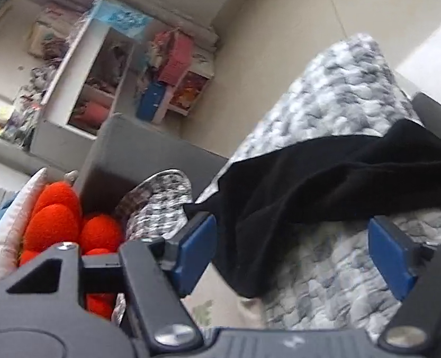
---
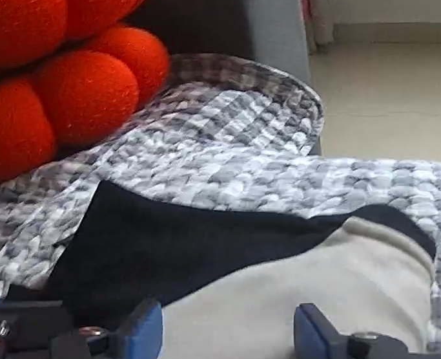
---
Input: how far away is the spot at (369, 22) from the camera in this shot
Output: Approximately 1967 millimeters.
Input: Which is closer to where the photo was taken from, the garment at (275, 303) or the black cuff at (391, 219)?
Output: The garment.
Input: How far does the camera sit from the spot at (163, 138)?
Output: Approximately 504 millimeters.
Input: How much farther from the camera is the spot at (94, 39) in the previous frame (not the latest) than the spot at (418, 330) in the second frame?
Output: 1522 millimeters.
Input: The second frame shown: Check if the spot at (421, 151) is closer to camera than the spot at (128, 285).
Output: Nope.
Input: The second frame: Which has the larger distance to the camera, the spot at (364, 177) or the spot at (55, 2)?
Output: The spot at (55, 2).
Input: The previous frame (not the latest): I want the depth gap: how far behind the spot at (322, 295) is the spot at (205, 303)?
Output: Approximately 153 millimeters.
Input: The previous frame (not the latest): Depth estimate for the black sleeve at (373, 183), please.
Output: Approximately 256 millimeters.
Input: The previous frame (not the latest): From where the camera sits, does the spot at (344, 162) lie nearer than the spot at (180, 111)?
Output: Yep.
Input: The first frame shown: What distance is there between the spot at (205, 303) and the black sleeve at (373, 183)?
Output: Approximately 250 millimeters.
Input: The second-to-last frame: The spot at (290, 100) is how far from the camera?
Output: Approximately 425 millimeters.
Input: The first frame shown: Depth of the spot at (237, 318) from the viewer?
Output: Approximately 355 millimeters.
